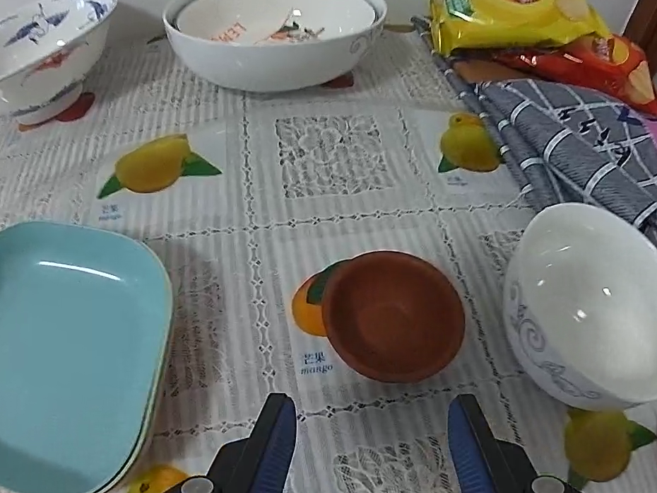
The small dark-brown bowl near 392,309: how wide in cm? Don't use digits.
seven centimetres
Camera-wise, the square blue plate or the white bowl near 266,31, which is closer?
the square blue plate
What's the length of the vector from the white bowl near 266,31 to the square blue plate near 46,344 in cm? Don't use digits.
thirty-five centimetres
